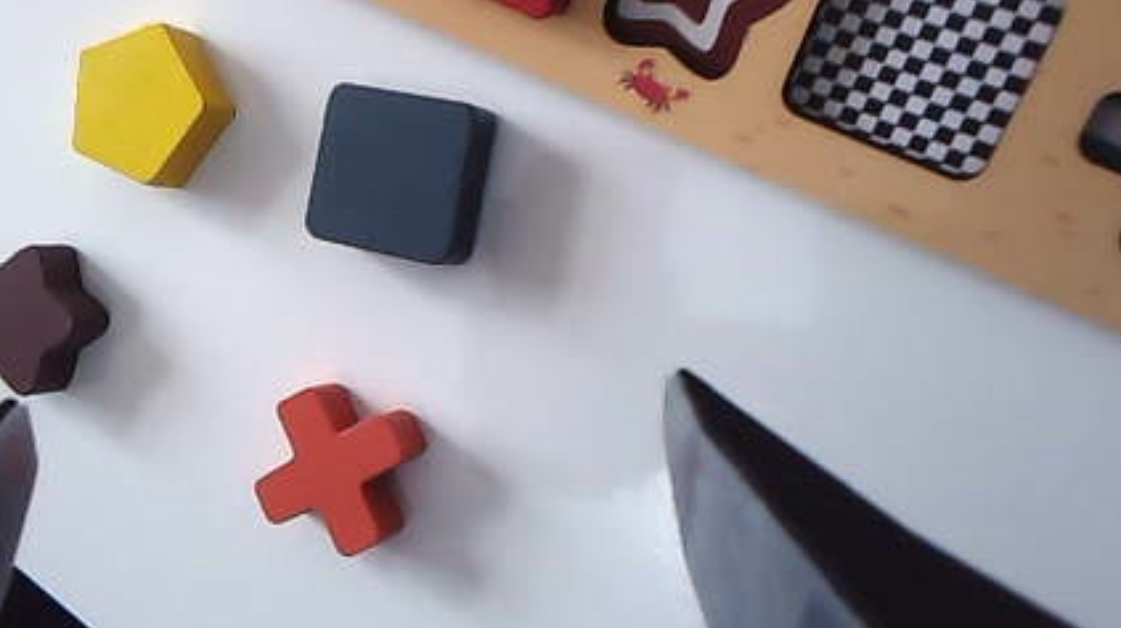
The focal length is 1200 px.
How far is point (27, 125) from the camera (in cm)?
28.9
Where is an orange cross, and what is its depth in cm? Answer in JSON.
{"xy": [340, 467], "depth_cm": 24.5}
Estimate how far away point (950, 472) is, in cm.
21.2
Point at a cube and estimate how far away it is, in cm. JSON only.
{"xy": [401, 173], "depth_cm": 23.6}
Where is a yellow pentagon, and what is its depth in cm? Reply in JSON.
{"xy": [155, 99], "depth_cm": 26.2}
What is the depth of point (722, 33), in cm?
21.6
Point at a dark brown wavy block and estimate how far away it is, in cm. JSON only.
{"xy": [33, 319], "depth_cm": 27.5}
